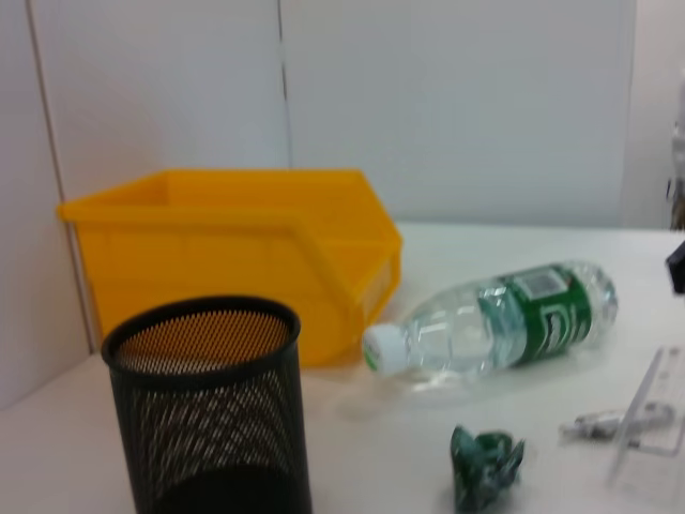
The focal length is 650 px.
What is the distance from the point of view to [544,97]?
2.413 feet

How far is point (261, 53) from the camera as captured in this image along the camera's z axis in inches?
29.53

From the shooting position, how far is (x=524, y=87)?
29.04 inches

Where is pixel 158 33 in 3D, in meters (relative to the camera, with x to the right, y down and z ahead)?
(-0.151, -0.194, 0.564)

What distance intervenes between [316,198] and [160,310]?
0.817ft

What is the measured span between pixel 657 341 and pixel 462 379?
0.498 feet

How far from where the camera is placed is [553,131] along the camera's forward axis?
29.30 inches

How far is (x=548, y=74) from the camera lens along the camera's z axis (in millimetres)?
727

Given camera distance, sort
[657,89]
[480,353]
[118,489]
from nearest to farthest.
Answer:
[118,489], [480,353], [657,89]

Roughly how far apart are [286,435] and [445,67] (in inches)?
22.70

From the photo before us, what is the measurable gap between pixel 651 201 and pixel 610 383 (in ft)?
6.789

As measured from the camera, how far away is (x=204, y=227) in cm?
43.2

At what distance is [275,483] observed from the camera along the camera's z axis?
27.8 cm

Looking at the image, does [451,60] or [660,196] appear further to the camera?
[660,196]

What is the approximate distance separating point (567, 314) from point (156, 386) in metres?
0.279

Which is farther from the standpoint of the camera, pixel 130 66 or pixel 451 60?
pixel 451 60

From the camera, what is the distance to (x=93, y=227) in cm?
46.3

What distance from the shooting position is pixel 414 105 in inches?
30.57

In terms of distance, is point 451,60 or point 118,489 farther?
point 451,60

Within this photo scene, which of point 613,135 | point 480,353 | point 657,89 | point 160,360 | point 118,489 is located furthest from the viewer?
point 657,89

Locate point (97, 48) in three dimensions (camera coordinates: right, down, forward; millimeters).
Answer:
(-178, -158, 493)

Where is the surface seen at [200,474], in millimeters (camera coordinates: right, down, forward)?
(-54, 87, 264)

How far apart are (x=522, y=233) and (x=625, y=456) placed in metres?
0.418
